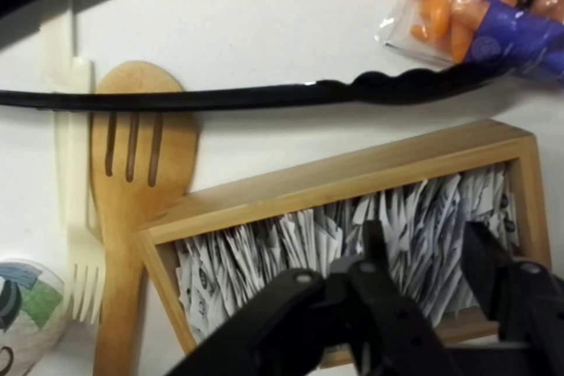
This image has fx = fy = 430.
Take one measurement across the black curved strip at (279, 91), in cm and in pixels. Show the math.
Physical span: about 23.6 cm
Edges: (6, 105), (487, 81)
Span in pixels = sqrt((487 - 6)^2 + (105 - 81)^2) = 482 px
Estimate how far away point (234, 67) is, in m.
0.22
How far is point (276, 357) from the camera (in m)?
0.11
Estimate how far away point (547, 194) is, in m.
0.24
